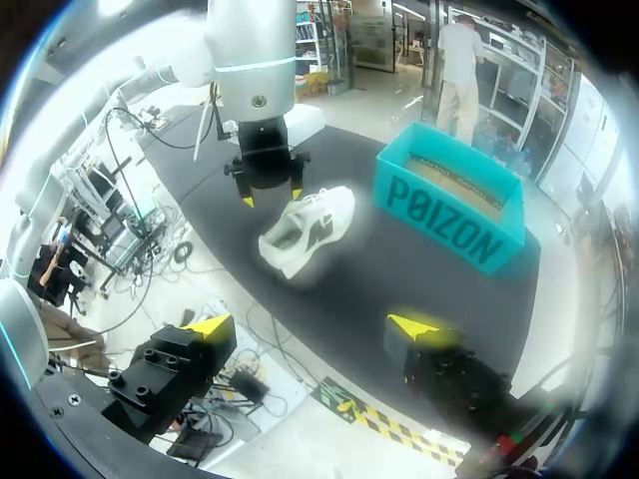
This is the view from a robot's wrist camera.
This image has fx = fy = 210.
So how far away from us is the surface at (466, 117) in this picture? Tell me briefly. Looks like 1.59 m.
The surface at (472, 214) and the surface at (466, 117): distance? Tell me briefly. Approximately 2.33 m.
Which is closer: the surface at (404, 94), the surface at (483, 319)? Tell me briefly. The surface at (483, 319) is closer to the camera.
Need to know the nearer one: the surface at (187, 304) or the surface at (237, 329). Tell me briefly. I'd say the surface at (237, 329).
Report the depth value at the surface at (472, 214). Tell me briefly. Roughly 0.35 m.
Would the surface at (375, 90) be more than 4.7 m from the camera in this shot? No
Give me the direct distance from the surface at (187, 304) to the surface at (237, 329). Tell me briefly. They're about 0.52 m apart.
